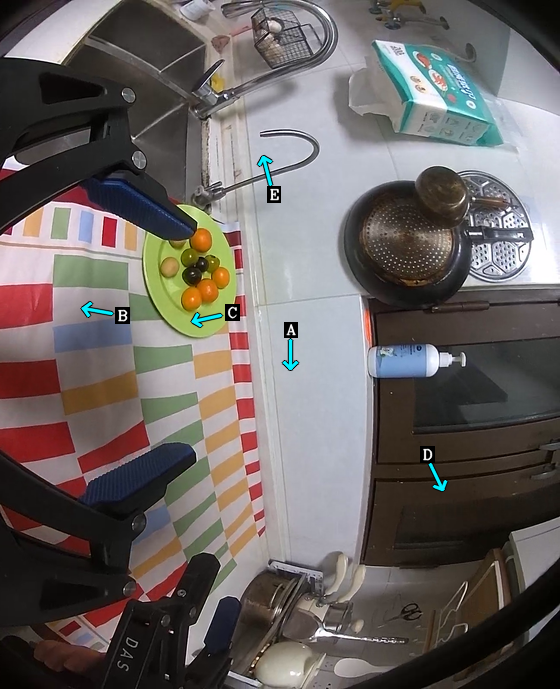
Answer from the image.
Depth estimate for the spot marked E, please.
~487 mm
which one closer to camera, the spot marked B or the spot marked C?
The spot marked B
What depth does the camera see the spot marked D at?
~446 mm
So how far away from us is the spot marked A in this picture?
~518 mm
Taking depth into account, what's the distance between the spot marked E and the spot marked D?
~864 mm
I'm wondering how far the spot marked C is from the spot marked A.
~215 mm
